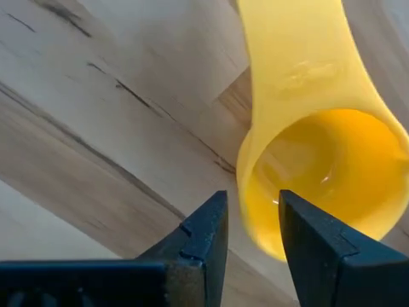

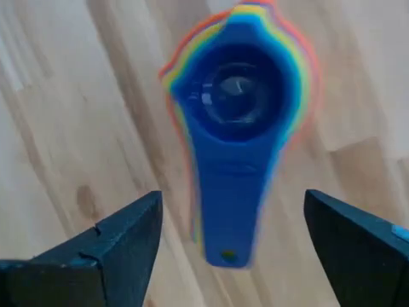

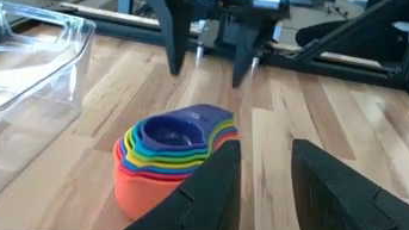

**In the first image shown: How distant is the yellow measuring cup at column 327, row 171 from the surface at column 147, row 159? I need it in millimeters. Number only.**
94

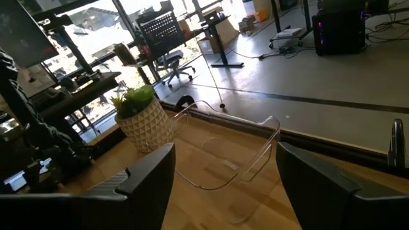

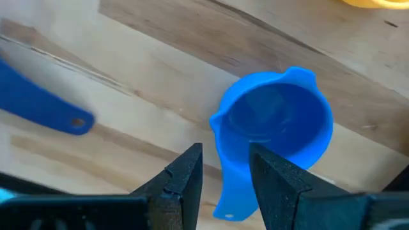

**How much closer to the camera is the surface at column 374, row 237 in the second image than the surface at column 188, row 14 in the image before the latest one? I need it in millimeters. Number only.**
4130

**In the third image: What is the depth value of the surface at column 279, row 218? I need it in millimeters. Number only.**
360

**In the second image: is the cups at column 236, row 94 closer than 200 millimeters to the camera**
yes

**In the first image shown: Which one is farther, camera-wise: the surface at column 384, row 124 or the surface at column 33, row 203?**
surface at column 33, row 203

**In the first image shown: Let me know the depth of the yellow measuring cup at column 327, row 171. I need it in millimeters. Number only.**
141

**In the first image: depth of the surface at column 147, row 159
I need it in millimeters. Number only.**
139

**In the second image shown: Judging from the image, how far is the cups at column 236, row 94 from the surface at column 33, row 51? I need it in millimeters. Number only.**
185

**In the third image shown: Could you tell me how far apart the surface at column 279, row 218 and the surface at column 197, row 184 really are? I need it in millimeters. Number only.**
302

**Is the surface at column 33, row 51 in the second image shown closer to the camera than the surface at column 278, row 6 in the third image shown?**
yes

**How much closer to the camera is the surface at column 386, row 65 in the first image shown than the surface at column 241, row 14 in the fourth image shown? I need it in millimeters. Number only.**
4869

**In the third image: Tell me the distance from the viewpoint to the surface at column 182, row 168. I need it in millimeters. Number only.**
301

